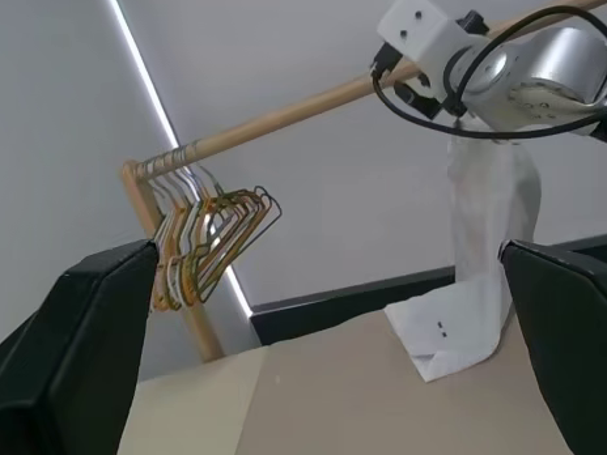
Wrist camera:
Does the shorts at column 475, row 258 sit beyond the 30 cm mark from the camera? Yes.
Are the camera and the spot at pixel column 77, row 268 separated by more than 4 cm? Yes.
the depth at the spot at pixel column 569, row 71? Approximately 34.1 cm.
